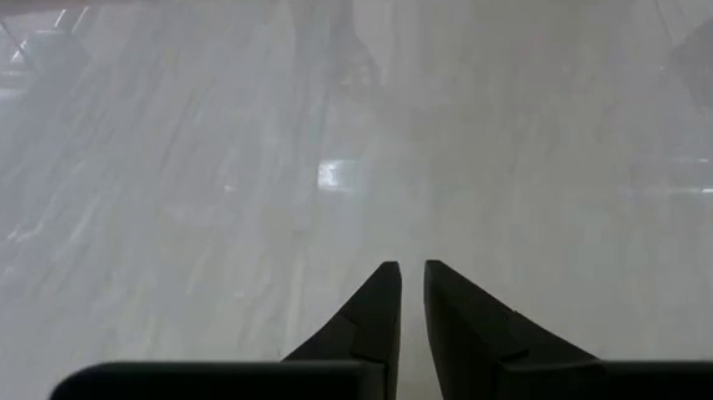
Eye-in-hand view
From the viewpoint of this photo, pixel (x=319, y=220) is 6.1 inches away.
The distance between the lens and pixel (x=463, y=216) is 6.0 inches.
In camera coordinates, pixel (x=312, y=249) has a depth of 5.9 inches.
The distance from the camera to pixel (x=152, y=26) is 8.4 inches.
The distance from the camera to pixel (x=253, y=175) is 6.5 inches.
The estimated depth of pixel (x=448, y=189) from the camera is 6.2 inches.
